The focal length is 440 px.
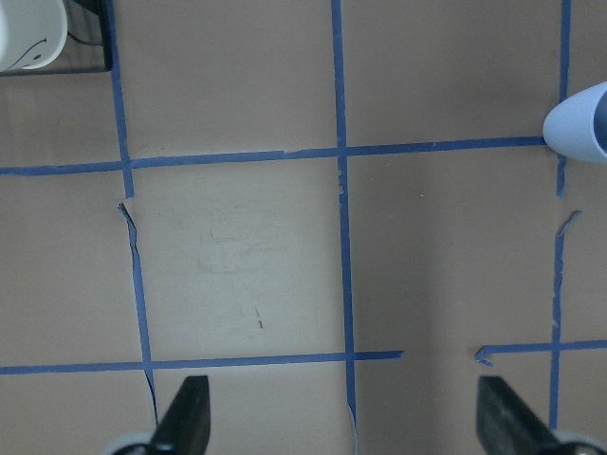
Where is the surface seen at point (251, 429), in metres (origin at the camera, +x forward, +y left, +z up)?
(0.543, 0.069, -0.252)

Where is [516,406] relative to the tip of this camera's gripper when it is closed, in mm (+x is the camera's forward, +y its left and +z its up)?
(-37, -47, 8)

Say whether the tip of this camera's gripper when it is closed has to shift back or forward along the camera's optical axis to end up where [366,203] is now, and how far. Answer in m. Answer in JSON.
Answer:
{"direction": "forward", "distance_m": 0.336}

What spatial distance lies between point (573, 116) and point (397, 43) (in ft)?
0.618

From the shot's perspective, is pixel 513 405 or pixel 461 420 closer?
pixel 513 405

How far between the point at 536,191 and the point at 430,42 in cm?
20.3

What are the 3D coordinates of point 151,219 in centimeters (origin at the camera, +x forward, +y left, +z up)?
(50.4, 18.0, 0.8)

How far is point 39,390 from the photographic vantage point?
539mm

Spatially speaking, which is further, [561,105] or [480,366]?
[480,366]

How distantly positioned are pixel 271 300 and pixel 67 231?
0.818 feet

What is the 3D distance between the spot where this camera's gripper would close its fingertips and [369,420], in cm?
42.2

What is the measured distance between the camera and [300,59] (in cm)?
47.4

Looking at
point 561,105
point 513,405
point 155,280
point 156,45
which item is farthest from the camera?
point 155,280

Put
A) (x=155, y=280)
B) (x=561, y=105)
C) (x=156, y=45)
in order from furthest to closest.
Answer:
(x=155, y=280) → (x=156, y=45) → (x=561, y=105)

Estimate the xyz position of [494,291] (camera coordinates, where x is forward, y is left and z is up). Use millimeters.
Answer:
(509, -217, -75)

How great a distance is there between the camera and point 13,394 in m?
0.541

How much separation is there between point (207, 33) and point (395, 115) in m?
0.222

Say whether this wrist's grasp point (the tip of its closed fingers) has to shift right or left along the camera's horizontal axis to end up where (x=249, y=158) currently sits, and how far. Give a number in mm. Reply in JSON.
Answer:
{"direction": "left", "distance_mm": 77}

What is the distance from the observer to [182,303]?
20.44 inches

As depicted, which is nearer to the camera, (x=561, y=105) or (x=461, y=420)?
(x=561, y=105)

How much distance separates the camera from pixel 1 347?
0.532 m

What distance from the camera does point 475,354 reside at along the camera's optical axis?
0.521 meters

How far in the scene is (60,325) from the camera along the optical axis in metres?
0.526

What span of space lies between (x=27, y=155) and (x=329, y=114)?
0.345 m

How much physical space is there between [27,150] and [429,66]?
45.7cm

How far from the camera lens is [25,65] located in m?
0.390

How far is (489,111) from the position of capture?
47.9 cm
